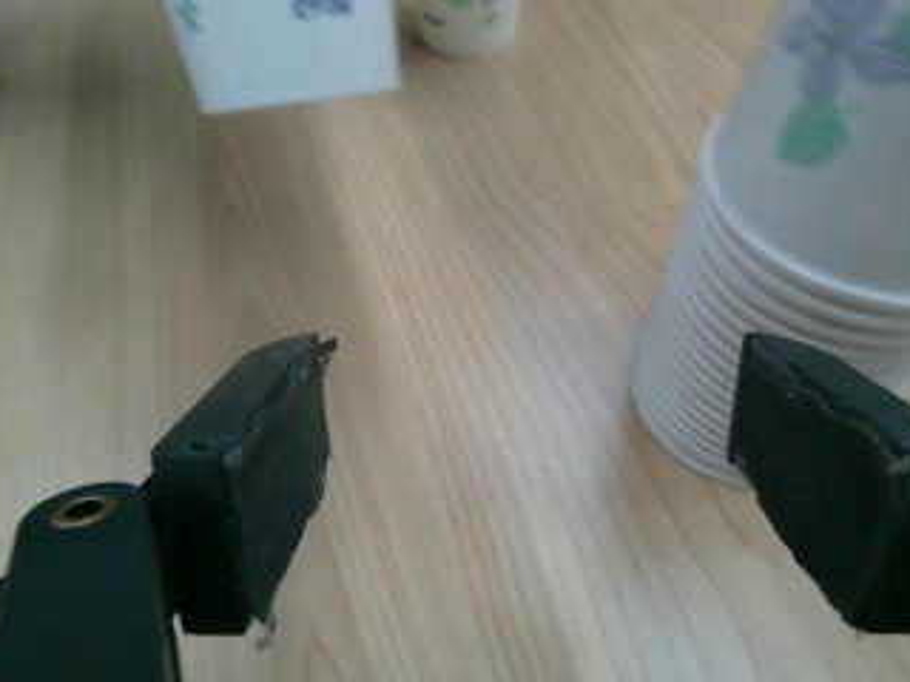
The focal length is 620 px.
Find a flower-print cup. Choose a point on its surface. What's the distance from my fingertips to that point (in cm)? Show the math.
Where the fingertips would meet: at (528, 376), depth ~ 11.2 cm
Flower-print cup: at (473, 29), depth ~ 31.2 cm
Forward = object depth - fingertip depth = 31.2 - 11.2 = 20.0 cm
Right of the fingertips ~ -1.2 cm
Down from the fingertips ~ -16.4 cm
Total distance = sqrt(forward**2 + right**2 + down**2) = sqrt(20.0**2 + (-1.2)**2 + (-16.4)**2) = 25.9 cm
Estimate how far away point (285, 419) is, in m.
0.08
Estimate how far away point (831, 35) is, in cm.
9.6
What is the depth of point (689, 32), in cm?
33.5
